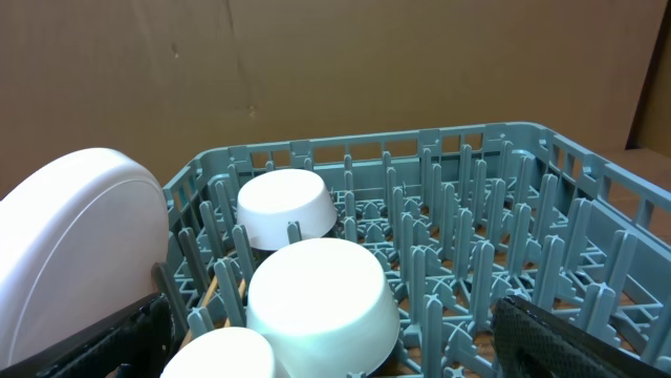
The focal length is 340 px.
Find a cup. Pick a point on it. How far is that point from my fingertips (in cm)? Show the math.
Where the fingertips would meet: at (331, 312), depth ≈ 9.5 cm
Cup: at (322, 313), depth ≈ 21.0 cm
Forward = object depth - fingertip depth = 21.0 - 9.5 = 11.5 cm
Right of the fingertips ≈ -0.6 cm
Down from the fingertips ≈ 4.3 cm
Straight-line distance = sqrt(forward^2 + right^2 + down^2) = sqrt(11.5^2 + (-0.6)^2 + 4.3^2) = 12.3 cm
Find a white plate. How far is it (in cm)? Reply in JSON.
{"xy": [85, 214], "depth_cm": 17.6}
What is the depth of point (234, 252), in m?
0.41
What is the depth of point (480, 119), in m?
0.58
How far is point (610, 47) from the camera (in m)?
0.54
